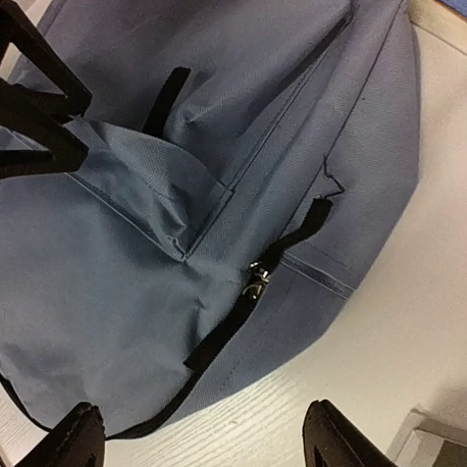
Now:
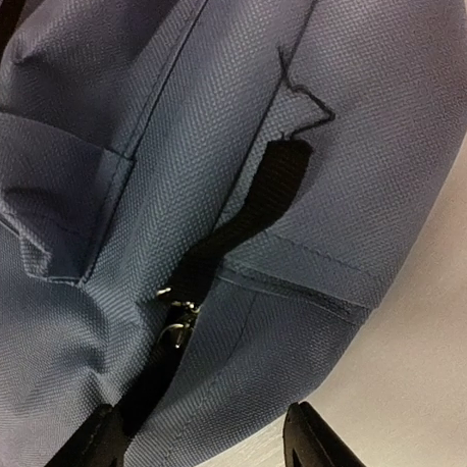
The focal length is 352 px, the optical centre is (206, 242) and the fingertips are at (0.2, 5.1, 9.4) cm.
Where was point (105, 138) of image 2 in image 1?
[218, 176]
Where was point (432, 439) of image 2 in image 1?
[390, 383]
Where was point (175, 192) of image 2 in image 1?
[262, 212]
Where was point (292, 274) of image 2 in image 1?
[316, 265]
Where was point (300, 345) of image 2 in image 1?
[314, 308]
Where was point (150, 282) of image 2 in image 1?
[241, 257]
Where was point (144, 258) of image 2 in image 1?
[241, 244]
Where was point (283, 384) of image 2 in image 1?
[302, 333]
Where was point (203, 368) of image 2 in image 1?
[260, 316]
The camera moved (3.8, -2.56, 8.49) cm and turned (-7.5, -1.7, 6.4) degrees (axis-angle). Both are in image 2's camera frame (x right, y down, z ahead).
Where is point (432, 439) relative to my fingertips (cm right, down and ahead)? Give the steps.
In image 1: (390, 383)
Lens distortion: too large to triangulate
Estimated depth: about 9.6 cm
Right of the camera: about 8.3 cm
Down from the camera: about 7.2 cm
From the fingertips = (right, down, depth) - fingertips = (8.3, 7.2, 9.6) - (0.2, 5.1, 9.4) = (8.1, 2.1, 0.2) cm
Between the fingers? no
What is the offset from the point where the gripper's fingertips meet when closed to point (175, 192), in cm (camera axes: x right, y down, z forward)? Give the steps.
In image 1: (262, 212)
Lens distortion: small
Without the rotation = (262, 212) rotated by (7.5, 1.7, -6.4) degrees = (268, 158)
Disparity in x = 268 - 175 = 93 px
Pixels from centre = 268 - 206 = 62 px
Depth = (focal length * move right - pixels from centre * move ahead) / disparity = (352 * 3.8 - 62 * 8.49) / 93 = (1337.6 - 526.38) / 93 = 811.22 / 93 = 8.7 cm
Right of the camera = (x - centre x) * depth / focal length = (175 - 206) * 8.7 / 352 = -0.8 cm
Down from the camera = (y - centre y) * depth / focal length = (192 - 242) * 8.7 / 352 = -1.2 cm
From the fingertips = (right, down, depth) - fingertips = (-0.8, -1.2, 8.7) - (0.2, 5.1, 9.4) = (-1.0, -6.3, -0.7) cm
Between the fingers? no
